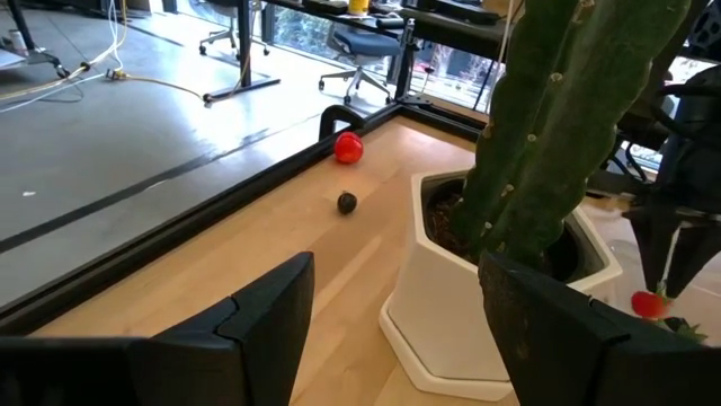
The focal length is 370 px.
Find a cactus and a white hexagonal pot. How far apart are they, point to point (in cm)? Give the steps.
Cactus: pixel (587, 43), depth ≈ 16.5 cm
White hexagonal pot: pixel (434, 325), depth ≈ 24.8 cm
Gap across the image ≈ 16.5 cm
Depth gap = 24.8 - 16.5 = 8.3 cm
Total distance = √(gap across the image² + depth gap²) = √(16.5² + 8.3²) = 18.5 cm
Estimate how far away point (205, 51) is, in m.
2.979
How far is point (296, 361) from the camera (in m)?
0.090
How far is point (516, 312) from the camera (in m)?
0.084
